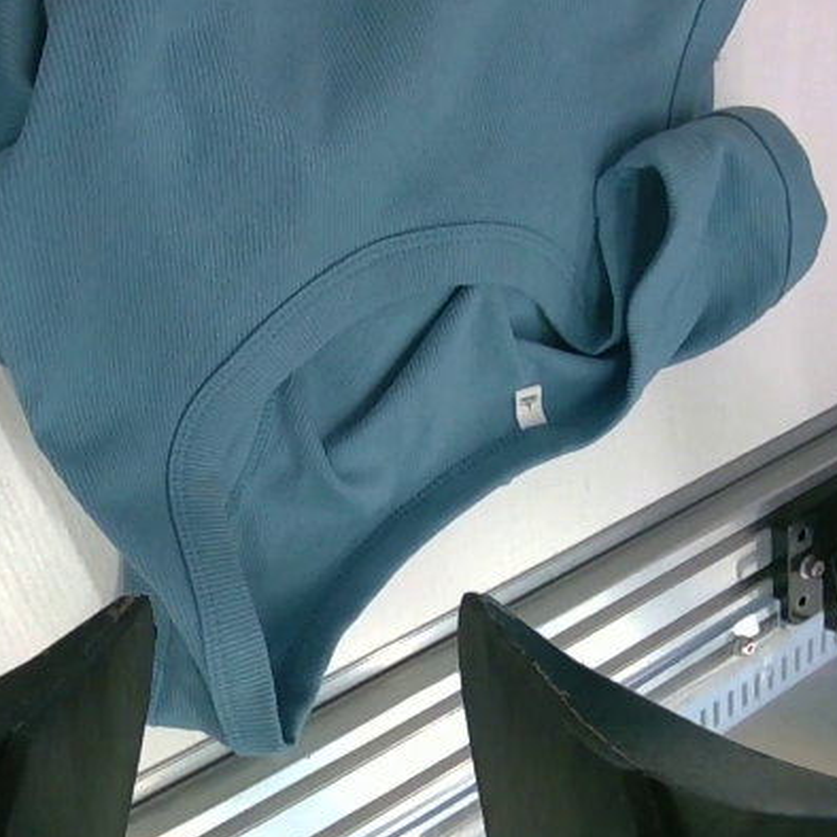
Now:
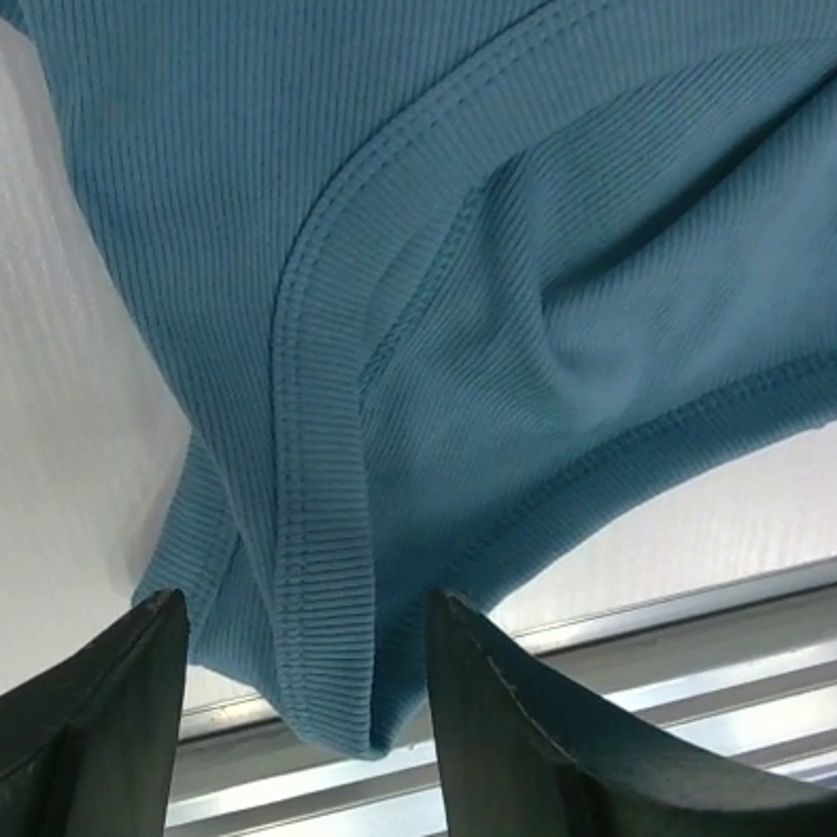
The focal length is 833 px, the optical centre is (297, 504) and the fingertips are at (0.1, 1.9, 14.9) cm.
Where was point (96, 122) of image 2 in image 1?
[46, 403]
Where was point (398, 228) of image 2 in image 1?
[231, 425]
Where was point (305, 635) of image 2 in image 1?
[229, 681]
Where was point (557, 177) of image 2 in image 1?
[315, 377]
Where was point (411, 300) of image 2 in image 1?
[246, 462]
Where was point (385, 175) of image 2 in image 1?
[218, 398]
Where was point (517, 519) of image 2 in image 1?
[341, 581]
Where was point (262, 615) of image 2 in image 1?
[198, 676]
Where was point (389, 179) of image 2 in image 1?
[221, 400]
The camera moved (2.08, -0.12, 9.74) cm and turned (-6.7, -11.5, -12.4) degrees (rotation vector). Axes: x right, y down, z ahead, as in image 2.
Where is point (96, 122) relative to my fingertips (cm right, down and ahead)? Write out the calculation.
Same point in image 1: (46, 403)
Lens distortion: small
Corrected for the turn = (46, 403) rotated by (6.7, 11.5, 12.4) degrees = (253, 275)
Parallax in x = 253 - 96 = 157 px
Pixels from centre = 253 - 297 = -44 px
Depth = (focal length × move right - pixels from centre × move ahead) / parallax = (833 × 2.08 - (-44) × 9.74) / 157 = (1732.64 - (-428.56)) / 157 = 2161.2 / 157 = 13.8 cm
Right of the camera = (x - centre x) × depth / focal length = (96 - 297) × 13.8 / 833 = -3.3 cm
Down from the camera = (y - centre y) × depth / focal length = (122 - 504) × 13.8 / 833 = -6.3 cm
From the fingertips = (right, down, depth) - fingertips = (-3.3, -6.3, 13.8) - (0.1, 1.9, 14.9) = (-3.4, -8.2, -1.1) cm
Would closing now pinch that exact spot? no
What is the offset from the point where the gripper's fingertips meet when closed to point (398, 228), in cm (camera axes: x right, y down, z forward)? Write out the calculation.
Same point in image 1: (231, 425)
Lens distortion: small
Corrected for the turn = (231, 425) rotated by (6.7, 11.5, 12.4) degrees = (428, 330)
Parallax in y = 330 - 228 = 102 px
Pixels from centre = 330 - 504 = -174 px
Depth = (focal length × move down - pixels from centre × move ahead) / parallax = (833 × (-0.12) - (-174) × 9.74) / 102 = (-99.96 - (-1694.76)) / 102 = 1594.8 / 102 = 15.6 cm
Right of the camera = (x - centre x) × depth / focal length = (398 - 297) × 15.6 / 833 = 1.9 cm
Down from the camera = (y - centre y) × depth / focal length = (228 - 504) × 15.6 / 833 = -5.2 cm
From the fingertips = (right, down, depth) - fingertips = (1.9, -5.2, 15.6) - (0.1, 1.9, 14.9) = (1.8, -7.1, 0.7) cm
Would closing now pinch that exact spot? no
